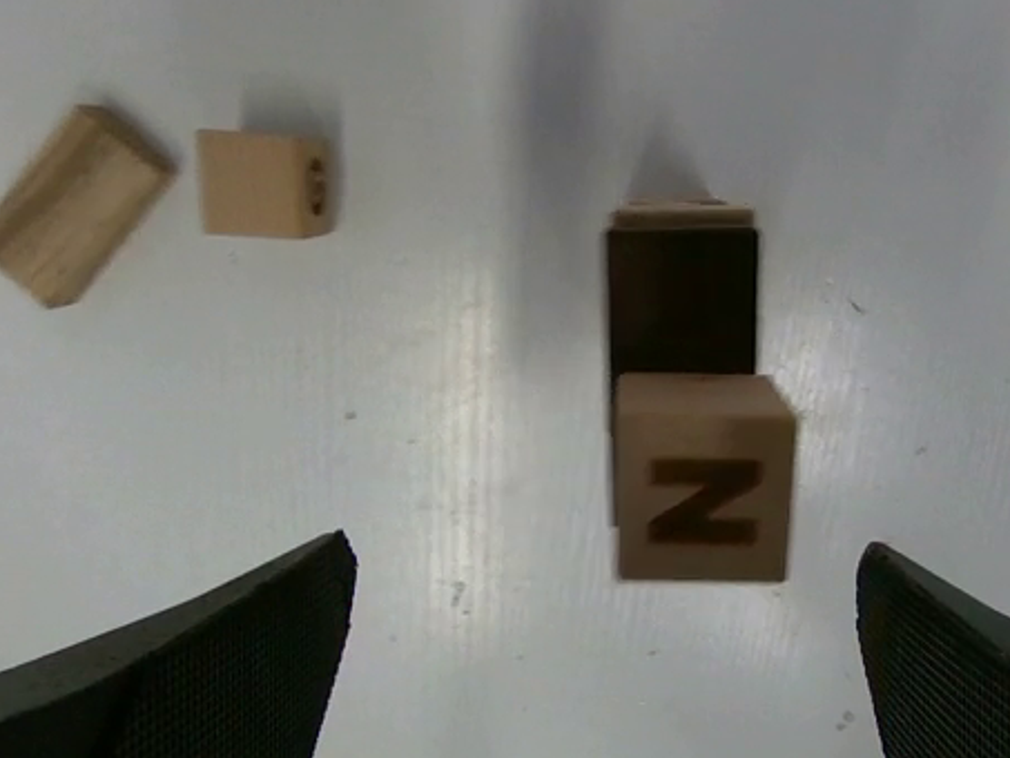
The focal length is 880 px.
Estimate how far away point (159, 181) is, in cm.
27.0
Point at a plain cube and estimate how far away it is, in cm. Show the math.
Position in the image: (268, 188)
Opposite edges: (201, 183), (333, 183)
Size in the image = 333 - 201 = 132 px
Physical size: about 3.9 cm
Distance from the camera = focal length * physical size / size in the image = 880 * 3.9 / 132 = 26.0 cm
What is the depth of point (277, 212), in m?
0.257
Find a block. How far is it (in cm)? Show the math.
Position in the image: (94, 177)
Opposite edges: (15, 279), (134, 129)
Size in the image = sqrt((134 - 15)^2 + (279 - 129)^2) = 191 px
Physical size: about 6.1 cm
Distance from the camera = focal length * physical size / size in the image = 880 * 6.1 / 191 = 28.1 cm
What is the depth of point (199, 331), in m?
0.295
